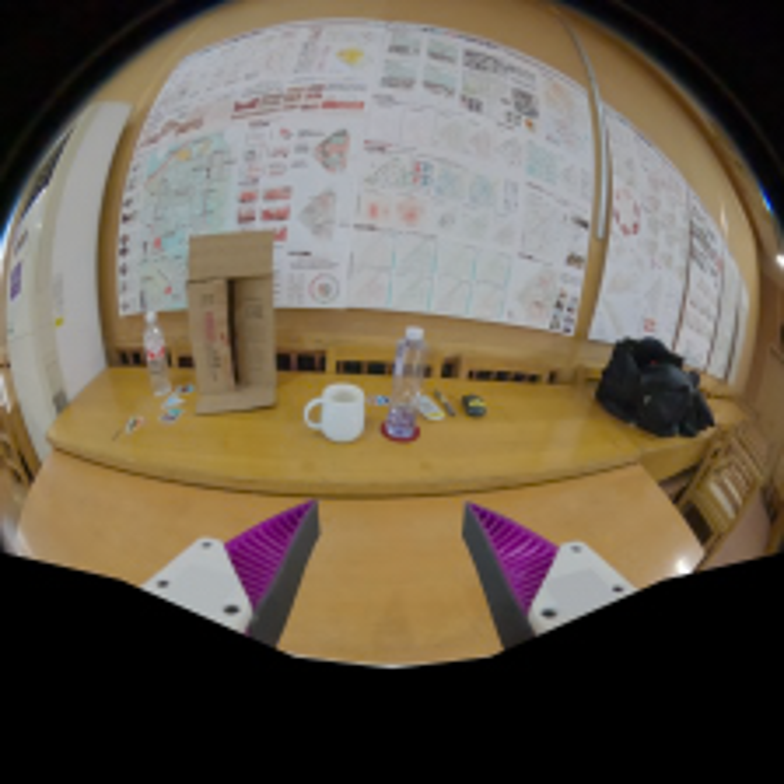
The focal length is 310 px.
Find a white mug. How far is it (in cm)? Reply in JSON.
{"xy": [341, 407], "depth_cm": 57.7}
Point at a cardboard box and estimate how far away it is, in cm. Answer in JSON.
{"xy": [229, 274], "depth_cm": 58.9}
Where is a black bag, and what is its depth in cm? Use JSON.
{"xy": [645, 386], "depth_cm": 73.0}
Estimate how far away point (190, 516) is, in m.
0.429
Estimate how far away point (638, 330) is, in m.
1.049
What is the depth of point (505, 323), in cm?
95.2
